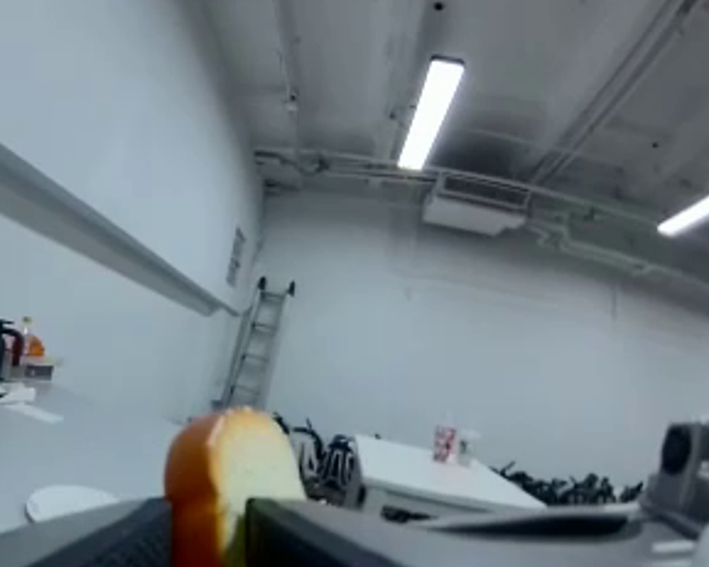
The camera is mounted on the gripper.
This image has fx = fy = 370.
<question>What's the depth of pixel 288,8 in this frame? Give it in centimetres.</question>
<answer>217.9</answer>
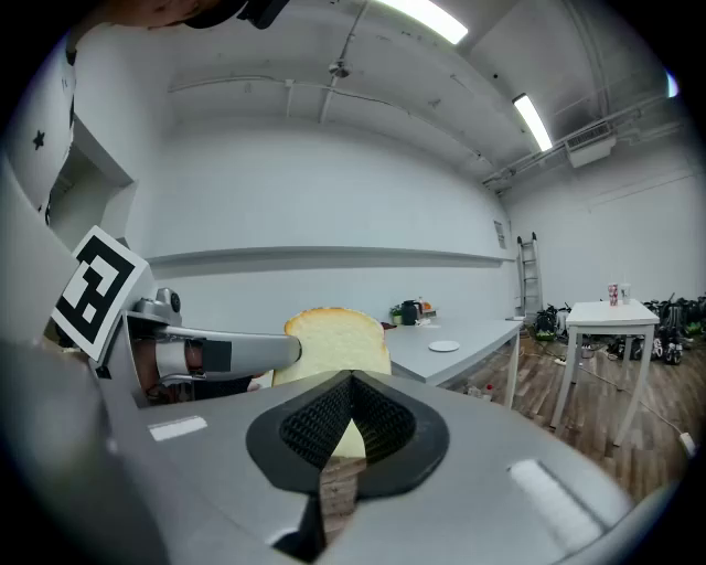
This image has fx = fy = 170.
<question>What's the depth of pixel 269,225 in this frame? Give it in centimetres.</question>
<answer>119.2</answer>
